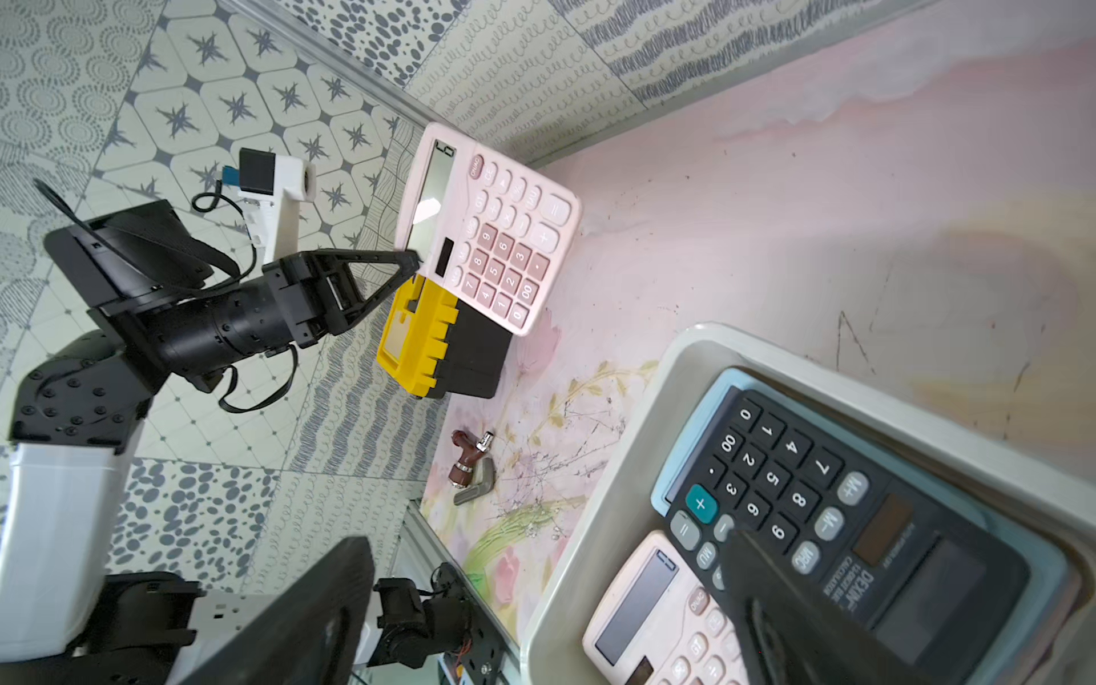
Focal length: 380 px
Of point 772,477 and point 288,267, point 288,267 is higher.
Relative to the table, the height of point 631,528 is 9.8 centimeters.
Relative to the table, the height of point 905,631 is 12.2 centimeters.
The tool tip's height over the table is 30.6 centimeters.
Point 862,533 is 11.4 centimeters above the table.
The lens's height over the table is 37.8 centimeters.
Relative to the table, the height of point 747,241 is 0.0 centimeters.
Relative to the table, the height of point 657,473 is 10.1 centimeters.
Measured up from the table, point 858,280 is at 0.0 centimeters.
